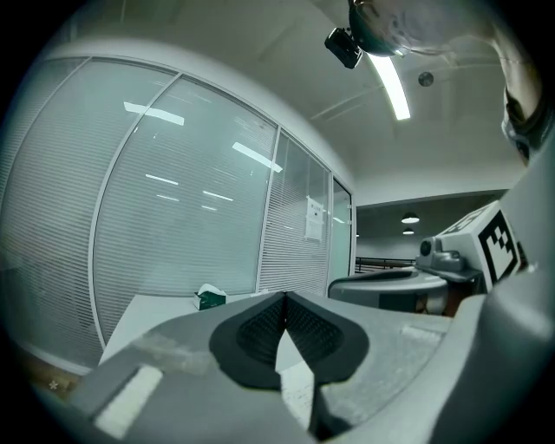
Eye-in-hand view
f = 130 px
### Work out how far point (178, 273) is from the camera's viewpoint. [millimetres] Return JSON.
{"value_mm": 615}

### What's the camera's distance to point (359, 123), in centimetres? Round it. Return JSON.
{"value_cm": 165}

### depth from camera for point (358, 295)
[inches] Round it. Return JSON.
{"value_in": 4}

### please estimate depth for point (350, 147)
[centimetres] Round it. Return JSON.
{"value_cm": 220}

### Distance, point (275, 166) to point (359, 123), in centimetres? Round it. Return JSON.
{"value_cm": 188}

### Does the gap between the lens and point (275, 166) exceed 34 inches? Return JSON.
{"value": true}

